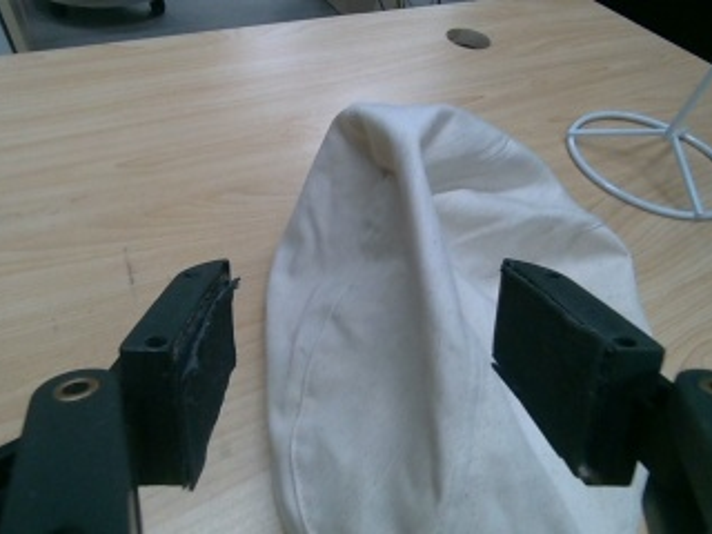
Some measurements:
1. Depth check: is the point at 379,421 in front of the point at 65,328 from the camera's point of view?
yes
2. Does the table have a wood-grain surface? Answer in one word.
Yes
3. What depth would a depth sensor at the camera report for the point at 87,63? In cm, please. Answer in a sentence.
The camera is 40.8 centimetres from the point at 87,63.
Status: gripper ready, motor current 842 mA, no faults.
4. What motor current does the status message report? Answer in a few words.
842 mA
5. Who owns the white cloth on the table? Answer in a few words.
Can't tell from the photo.
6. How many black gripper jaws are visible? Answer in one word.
Two
7. Is the point at 263,268 nearer the camera than the point at 532,379, or is it the reverse? Tell me briefly.
Closer: the point at 532,379
8. How far is the point at 339,127 beyond the spot at 432,323 as seen from the camera? In cm, please. Tell me briefly.
Roughly 7.8 centimetres.
